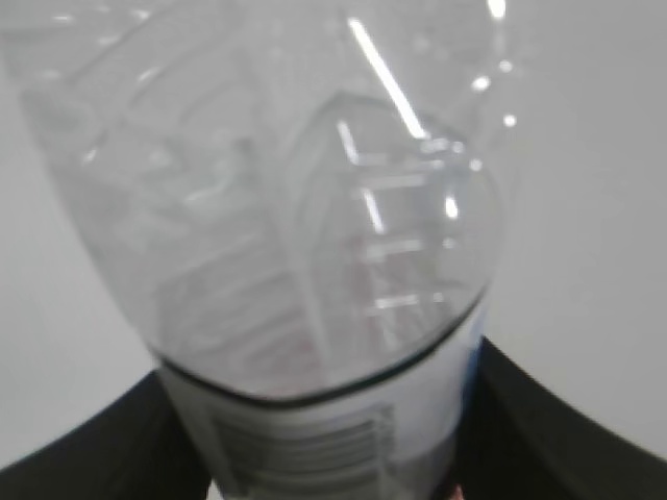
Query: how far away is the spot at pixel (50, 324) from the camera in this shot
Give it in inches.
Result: approximately 11.6 in
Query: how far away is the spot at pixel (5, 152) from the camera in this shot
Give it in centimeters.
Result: approximately 29.9 cm
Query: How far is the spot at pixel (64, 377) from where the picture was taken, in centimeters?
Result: approximately 28.7 cm
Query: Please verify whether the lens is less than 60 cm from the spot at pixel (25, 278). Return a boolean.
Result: true
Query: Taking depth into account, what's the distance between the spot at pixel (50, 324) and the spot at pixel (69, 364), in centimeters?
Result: approximately 2.5 cm
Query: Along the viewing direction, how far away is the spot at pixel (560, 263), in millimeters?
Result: approximately 256 mm
